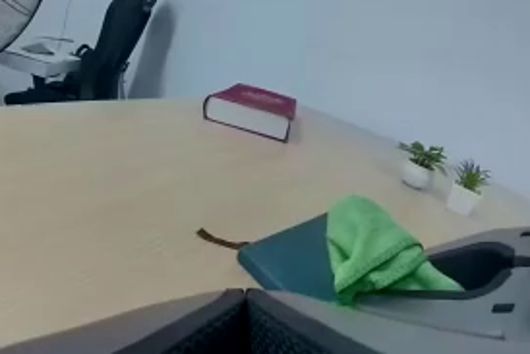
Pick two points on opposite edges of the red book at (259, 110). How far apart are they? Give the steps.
Physical size ≈ 16.6 cm
Edges: (210, 96), (293, 121)
Size in pixels = sqrt((293 - 210)^2 + (121 - 96)^2) = 87 px
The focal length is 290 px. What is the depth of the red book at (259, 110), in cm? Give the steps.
Depth = focal length * physical size / size in pixels = 290 * 16.6 / 87 = 55.3 cm
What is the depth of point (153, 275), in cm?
19.2
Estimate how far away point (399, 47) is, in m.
0.886
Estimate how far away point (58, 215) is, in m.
0.219
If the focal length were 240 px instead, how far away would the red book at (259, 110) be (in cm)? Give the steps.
Depth = focal length * physical size / size in pixels = 240 * 16.6 / 87 = 45.8 cm
